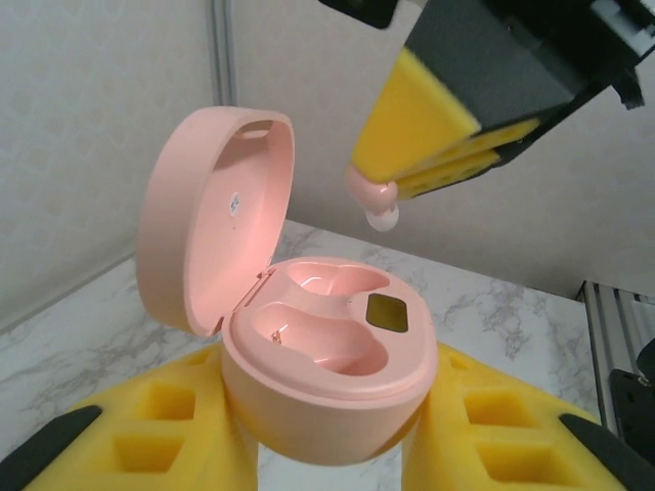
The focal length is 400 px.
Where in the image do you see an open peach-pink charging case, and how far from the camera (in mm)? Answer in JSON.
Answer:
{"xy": [322, 380], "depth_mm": 58}

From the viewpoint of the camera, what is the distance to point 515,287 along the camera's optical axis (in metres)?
0.654

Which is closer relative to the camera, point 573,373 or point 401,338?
point 401,338

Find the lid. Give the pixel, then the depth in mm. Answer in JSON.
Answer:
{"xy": [210, 215], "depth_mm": 79}

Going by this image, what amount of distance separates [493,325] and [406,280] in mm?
149

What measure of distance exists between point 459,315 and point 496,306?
7.1 cm

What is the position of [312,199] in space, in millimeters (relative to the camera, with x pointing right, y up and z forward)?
(-27, 95, 849)

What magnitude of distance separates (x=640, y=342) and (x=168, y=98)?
2.726 feet

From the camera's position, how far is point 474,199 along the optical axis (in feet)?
2.291

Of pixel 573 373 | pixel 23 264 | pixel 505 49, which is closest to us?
pixel 505 49

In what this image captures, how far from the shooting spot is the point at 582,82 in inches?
4.98

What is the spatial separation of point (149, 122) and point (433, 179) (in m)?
0.640

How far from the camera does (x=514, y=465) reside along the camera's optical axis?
5.4 centimetres

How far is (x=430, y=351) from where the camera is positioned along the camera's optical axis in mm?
70

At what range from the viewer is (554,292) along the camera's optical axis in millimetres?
713

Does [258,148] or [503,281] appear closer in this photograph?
[258,148]

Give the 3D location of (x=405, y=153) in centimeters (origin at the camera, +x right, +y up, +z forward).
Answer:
(2.6, 2.9, 12.8)

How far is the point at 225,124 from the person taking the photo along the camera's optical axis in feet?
0.194

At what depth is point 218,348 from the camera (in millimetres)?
82
